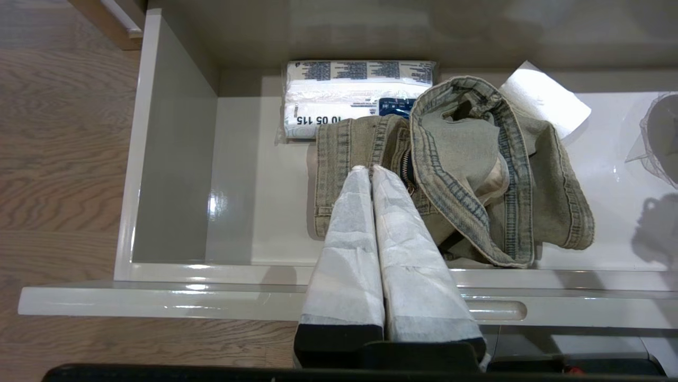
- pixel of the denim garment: (476, 159)
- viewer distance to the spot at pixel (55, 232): 843mm
